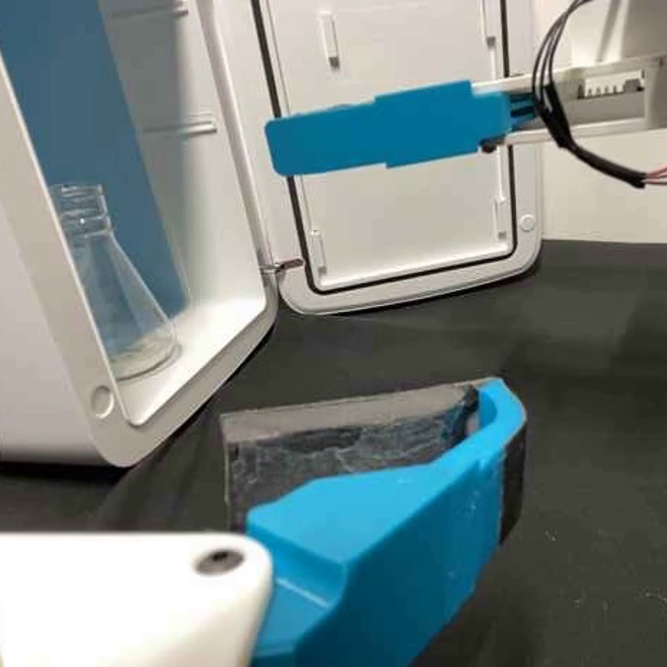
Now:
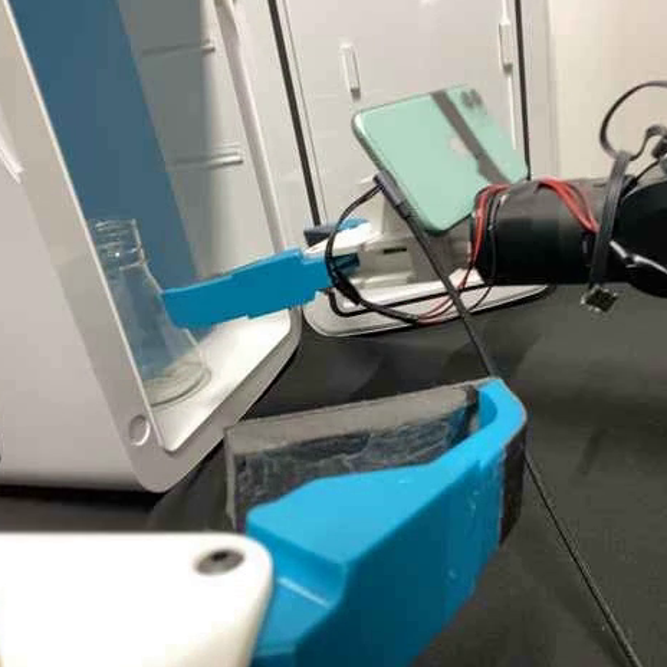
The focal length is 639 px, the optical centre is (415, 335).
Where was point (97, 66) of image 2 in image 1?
[62, 26]
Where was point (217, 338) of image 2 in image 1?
[190, 315]
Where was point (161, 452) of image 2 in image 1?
[126, 425]
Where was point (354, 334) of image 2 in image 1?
[332, 312]
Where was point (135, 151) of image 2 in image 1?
[104, 117]
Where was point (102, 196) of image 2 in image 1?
[68, 162]
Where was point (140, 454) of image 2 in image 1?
[103, 428]
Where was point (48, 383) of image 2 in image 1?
[5, 351]
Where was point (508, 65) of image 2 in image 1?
[491, 38]
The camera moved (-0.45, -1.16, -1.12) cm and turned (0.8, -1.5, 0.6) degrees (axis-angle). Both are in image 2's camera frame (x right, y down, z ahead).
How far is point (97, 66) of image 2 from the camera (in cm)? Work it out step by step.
Same point in image 1: (62, 26)
Lens distortion: too large to triangulate
Estimated depth ≈ 50.6 cm
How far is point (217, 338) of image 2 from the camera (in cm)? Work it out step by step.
Same point in image 1: (190, 315)
Lens distortion: small
With the camera's turn undone = (190, 315) rotated by (-0.8, 1.5, -0.6) degrees = (209, 326)
Parallax in y = 326 − 338 = -12 px
Pixels from centre = 326 − 335 = -9 px
Depth = (focal length × move down − pixels from centre × move ahead) ÷ parallax = (639 × (-1.16) − (-9) × (-1.12)) ÷ (-12) = (-741.24 − 10.08) ÷ (-12) = -751.32 ÷ (-12) = 62.6 cm
